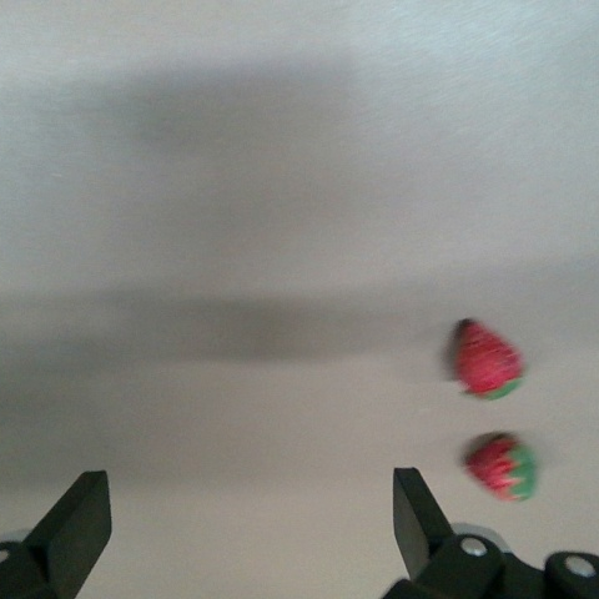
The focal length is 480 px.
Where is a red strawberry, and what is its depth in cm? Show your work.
Pixel: (489, 367)
Endpoints: (466, 388), (501, 337)
Size in pixels = √((501 - 466)² + (388 - 337)²) = 62 px
Actual size ≈ 3.0 cm
Depth = focal length · actual size / size in pixels = 480 · 3.0 / 62 = 23.2 cm
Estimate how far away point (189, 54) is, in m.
0.202
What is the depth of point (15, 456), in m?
0.320
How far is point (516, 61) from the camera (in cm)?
18.9
